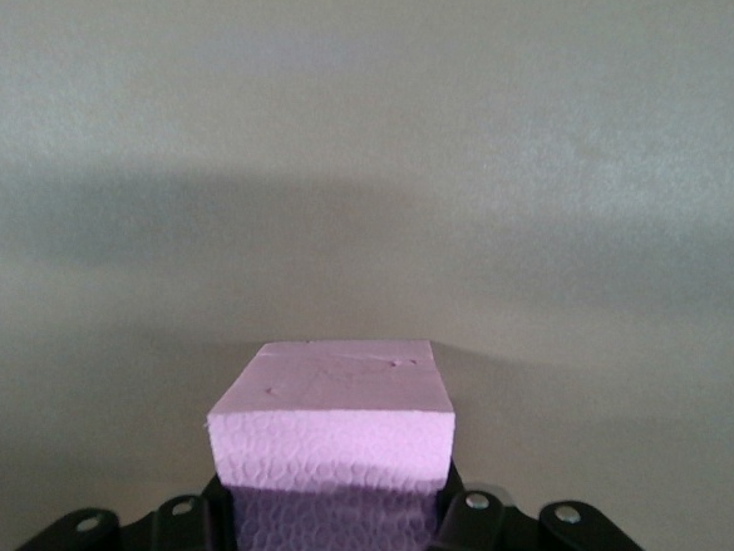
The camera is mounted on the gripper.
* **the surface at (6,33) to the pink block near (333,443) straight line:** 17 centimetres
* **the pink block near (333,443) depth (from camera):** 12 centimetres
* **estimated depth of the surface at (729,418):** 17 centimetres
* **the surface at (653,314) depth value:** 17 centimetres
